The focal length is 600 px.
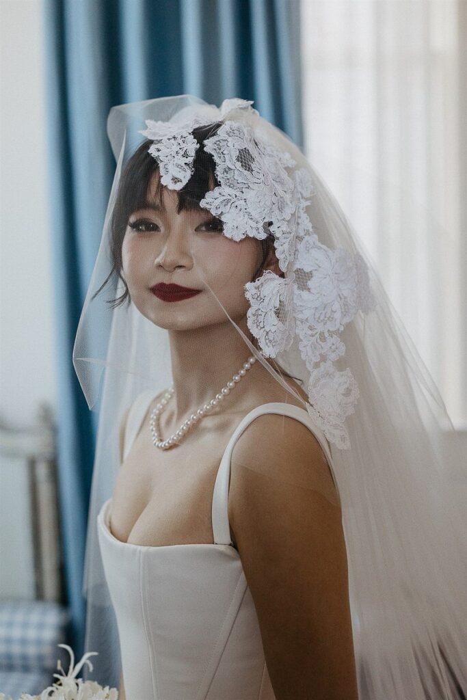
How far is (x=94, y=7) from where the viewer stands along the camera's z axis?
68.0 inches

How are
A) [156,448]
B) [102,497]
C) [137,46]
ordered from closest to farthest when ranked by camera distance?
[156,448], [102,497], [137,46]

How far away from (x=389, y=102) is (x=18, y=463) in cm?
162

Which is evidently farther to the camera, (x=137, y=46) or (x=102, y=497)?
(x=137, y=46)

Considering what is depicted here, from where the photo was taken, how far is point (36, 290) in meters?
1.85

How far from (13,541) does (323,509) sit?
52.6 inches

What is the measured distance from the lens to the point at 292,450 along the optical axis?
30.5 inches

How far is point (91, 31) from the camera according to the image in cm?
173

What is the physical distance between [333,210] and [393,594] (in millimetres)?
570

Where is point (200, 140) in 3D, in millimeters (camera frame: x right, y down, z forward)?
(-46, -292, 833)

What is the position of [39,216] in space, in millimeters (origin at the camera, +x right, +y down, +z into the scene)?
(-600, -414, 1854)

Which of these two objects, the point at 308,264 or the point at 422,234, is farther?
the point at 422,234

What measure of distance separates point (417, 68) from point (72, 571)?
6.23 feet

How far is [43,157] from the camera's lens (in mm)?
1836

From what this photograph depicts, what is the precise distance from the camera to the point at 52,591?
1823 mm

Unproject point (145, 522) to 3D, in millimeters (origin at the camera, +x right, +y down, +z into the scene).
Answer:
(-130, 254, 879)

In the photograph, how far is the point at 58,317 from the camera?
70.3 inches

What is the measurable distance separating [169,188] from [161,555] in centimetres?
50

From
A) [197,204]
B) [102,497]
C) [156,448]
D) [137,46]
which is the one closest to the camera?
[197,204]

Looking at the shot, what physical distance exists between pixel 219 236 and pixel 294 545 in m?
0.41

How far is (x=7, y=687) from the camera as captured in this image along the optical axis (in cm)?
139

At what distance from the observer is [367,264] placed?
911 millimetres

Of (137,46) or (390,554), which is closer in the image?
(390,554)
